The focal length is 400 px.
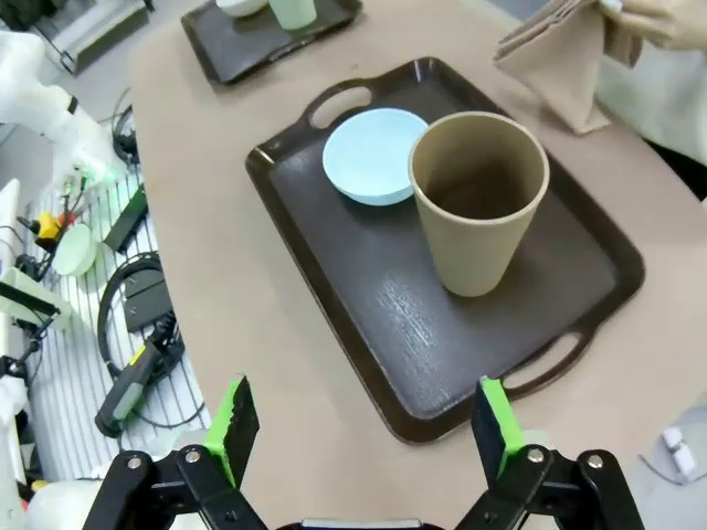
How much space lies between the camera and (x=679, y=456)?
0.828ft

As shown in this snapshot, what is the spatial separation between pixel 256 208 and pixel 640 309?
1.417 feet

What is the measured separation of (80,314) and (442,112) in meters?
0.74

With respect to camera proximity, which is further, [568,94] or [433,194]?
[568,94]

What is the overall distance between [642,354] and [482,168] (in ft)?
0.76

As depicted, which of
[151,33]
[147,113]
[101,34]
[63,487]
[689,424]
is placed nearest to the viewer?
[689,424]

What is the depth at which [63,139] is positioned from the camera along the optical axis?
667 millimetres

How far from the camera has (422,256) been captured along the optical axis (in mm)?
388

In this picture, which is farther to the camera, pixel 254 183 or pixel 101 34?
pixel 101 34

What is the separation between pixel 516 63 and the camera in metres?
0.36

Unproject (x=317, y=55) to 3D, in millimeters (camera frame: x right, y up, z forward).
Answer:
(-63, 337, 554)

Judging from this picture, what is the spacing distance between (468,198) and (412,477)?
0.24m

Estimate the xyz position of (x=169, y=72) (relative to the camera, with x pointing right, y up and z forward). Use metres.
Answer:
(-0.368, 0.394, 0.652)

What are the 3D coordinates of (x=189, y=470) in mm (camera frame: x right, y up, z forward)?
(-43, -50, 87)

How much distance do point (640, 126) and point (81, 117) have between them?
40.03 inches

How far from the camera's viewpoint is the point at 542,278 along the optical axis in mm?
353

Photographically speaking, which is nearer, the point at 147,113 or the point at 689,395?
the point at 689,395

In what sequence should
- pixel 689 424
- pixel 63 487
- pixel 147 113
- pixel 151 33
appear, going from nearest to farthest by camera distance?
pixel 689 424 → pixel 63 487 → pixel 147 113 → pixel 151 33

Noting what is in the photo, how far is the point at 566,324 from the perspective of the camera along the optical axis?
33.2 centimetres

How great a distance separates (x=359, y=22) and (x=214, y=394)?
1.928 feet

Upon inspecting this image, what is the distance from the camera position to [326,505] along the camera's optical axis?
12.63 inches

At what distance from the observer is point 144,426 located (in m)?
0.54

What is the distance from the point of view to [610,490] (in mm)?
74
